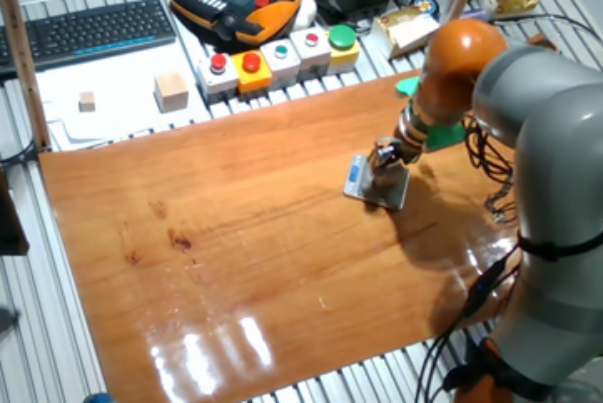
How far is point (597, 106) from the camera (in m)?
0.812
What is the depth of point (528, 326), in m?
0.929
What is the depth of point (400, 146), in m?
1.425
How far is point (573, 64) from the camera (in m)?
0.971
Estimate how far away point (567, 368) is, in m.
0.924
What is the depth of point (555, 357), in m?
0.916
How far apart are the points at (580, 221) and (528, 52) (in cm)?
28.4
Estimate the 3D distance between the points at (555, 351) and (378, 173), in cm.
68.5
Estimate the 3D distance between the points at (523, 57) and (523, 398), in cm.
44.4
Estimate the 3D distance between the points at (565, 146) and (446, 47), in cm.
40.2
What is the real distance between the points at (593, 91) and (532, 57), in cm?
17.1
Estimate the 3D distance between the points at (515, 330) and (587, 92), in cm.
29.6
